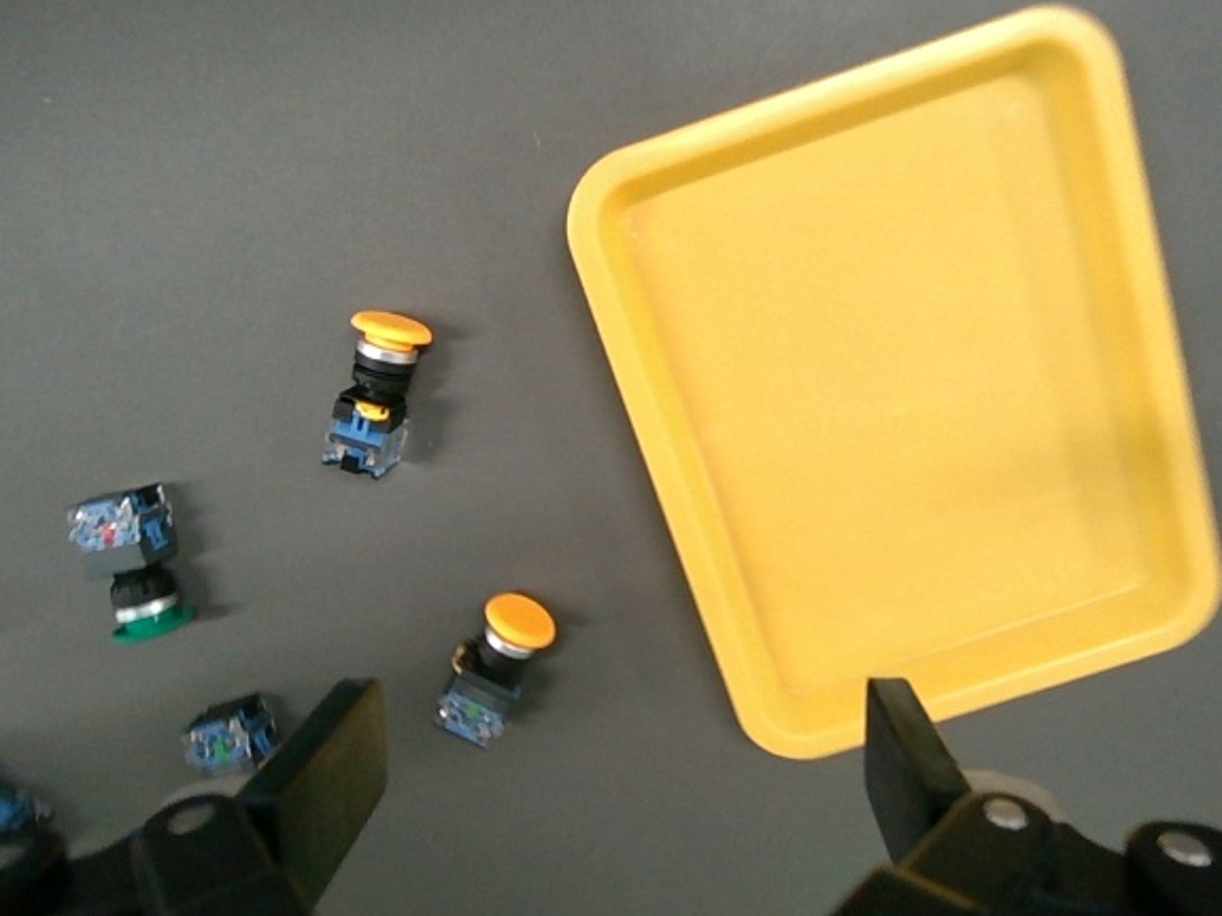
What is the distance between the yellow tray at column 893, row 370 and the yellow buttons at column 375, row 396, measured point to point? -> Straight line: 26.4 cm.
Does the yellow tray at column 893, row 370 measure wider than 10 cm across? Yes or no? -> yes
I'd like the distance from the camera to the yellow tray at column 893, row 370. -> It's 42.9 cm away.
